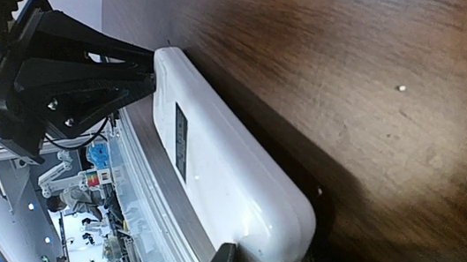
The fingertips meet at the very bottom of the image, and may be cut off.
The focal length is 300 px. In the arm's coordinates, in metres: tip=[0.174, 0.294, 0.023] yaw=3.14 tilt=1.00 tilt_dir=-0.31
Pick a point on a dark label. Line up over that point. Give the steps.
Dark label: at (179, 117)
Where the gripper would land: (270, 256)
Error right in the image ≈ -0.057 m
Error up in the image ≈ 0.040 m
Image right, in the arm's axes = (cos(yaw), sin(yaw)) = (cos(3.14), sin(3.14)) = (-1.000, 0.002)
Image up, in the arm's axes = (-sin(yaw), cos(yaw)) = (-0.002, -1.000)
Move = error right × image right + error up × image up = -0.057 × (-1.000, 0.002) + 0.040 × (-0.002, -1.000) = (0.057, -0.040) m
Goal = tip + move = (0.174, 0.294) + (0.057, -0.040) = (0.231, 0.254) m
Distance to move = √(0.057² + (-0.040)²) = 0.070 m
Already lined up (within 0.02 m)? 0.070 ≥ 0.02, so no
